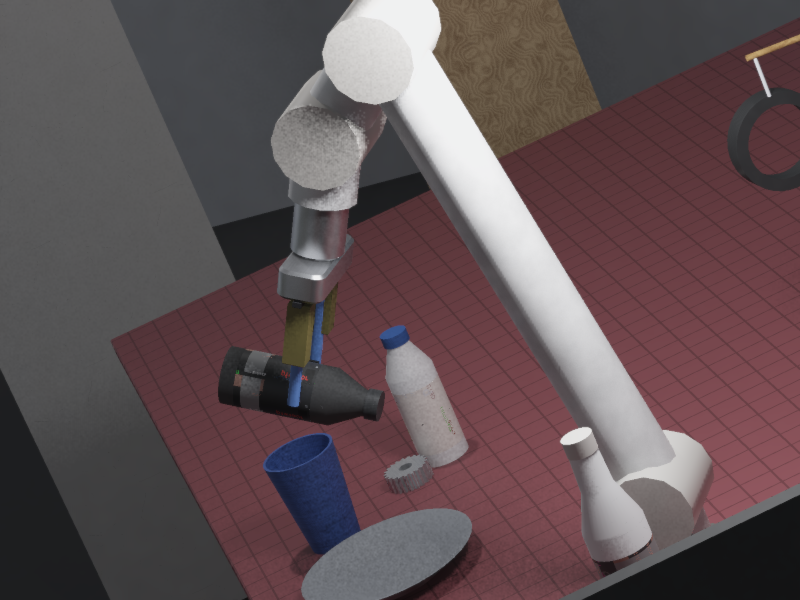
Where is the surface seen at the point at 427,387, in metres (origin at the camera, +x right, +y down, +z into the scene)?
(0.030, 0.095, 4.009)

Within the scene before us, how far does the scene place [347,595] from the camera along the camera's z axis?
3.816 m

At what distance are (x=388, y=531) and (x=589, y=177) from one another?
36.55 inches

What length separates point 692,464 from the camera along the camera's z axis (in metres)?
3.488

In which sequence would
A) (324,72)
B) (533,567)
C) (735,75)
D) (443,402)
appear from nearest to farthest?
(324,72)
(533,567)
(443,402)
(735,75)

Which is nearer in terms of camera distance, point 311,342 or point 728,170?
point 311,342

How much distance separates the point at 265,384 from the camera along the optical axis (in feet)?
11.613

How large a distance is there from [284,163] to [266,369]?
22.4 centimetres

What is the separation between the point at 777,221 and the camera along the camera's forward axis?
430.5 cm

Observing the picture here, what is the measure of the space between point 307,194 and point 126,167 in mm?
2376

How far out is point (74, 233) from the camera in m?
5.807

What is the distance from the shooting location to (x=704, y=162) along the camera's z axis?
458.0cm

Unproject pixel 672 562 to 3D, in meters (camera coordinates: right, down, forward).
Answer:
(0.224, 0.215, 3.045)

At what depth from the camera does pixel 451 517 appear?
385.4 cm

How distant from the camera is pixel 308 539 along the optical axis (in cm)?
394.6

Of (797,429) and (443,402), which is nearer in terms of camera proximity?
(797,429)

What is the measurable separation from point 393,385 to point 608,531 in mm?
684

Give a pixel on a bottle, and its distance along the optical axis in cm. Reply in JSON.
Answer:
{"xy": [422, 400], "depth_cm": 401.0}
